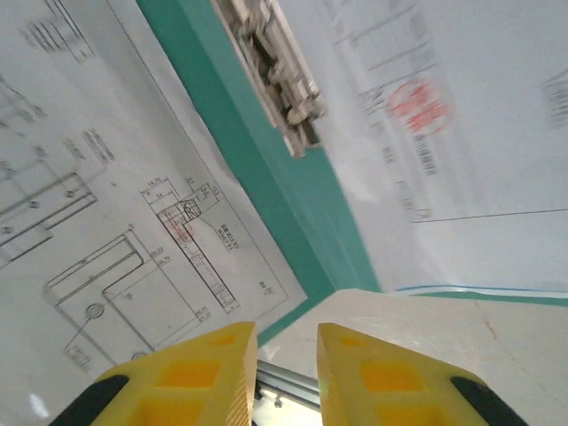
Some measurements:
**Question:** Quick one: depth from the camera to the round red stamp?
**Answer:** approximately 143 mm

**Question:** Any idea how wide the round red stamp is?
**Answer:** approximately 18 mm

